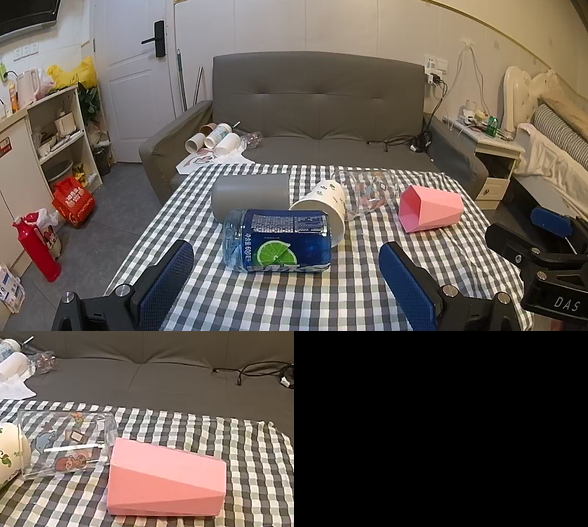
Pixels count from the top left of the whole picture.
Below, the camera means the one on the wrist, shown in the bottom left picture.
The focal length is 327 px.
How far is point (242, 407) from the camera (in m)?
0.843
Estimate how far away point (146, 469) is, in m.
0.254
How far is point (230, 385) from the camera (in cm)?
94.7
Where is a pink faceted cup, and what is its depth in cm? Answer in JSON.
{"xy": [164, 481], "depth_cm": 25.2}
